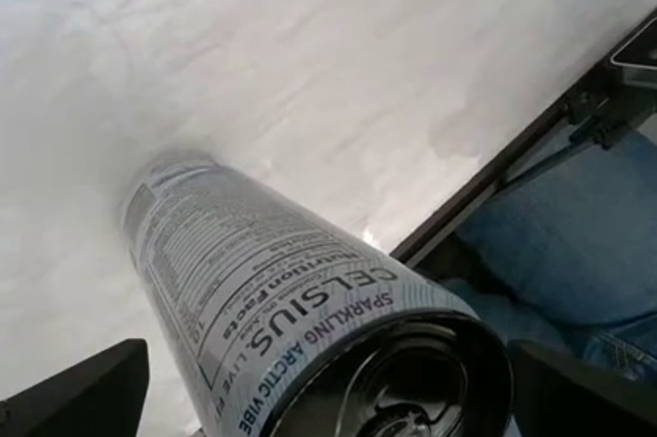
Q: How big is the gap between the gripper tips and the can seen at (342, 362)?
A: ~28 mm
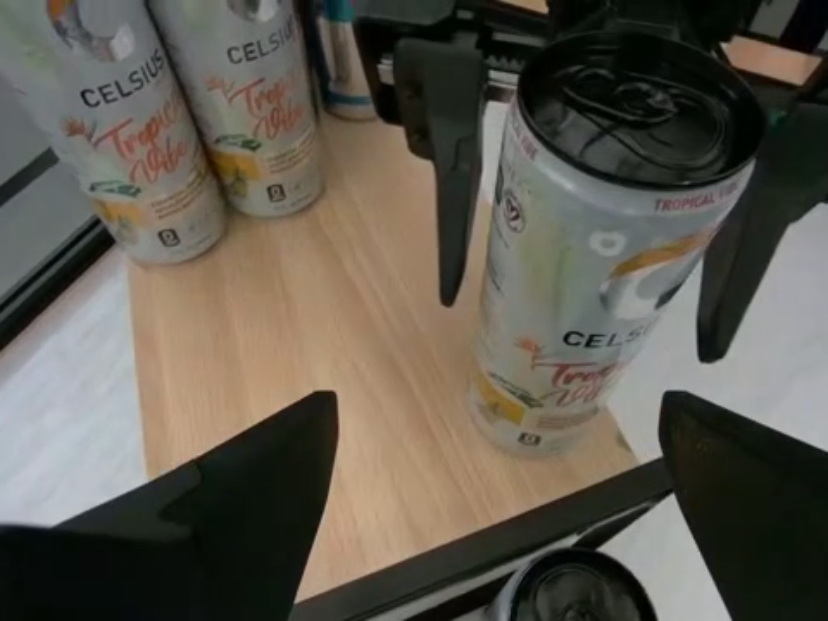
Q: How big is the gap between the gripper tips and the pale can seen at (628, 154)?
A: ~60 mm
